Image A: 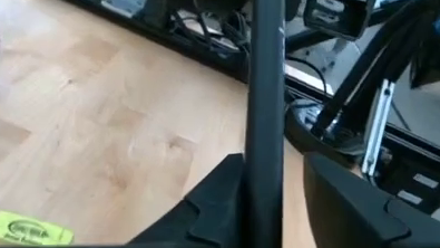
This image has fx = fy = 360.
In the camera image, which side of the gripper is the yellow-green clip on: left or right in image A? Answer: left
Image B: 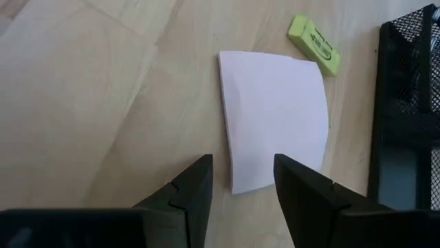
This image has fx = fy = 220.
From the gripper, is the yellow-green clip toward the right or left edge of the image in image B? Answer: right
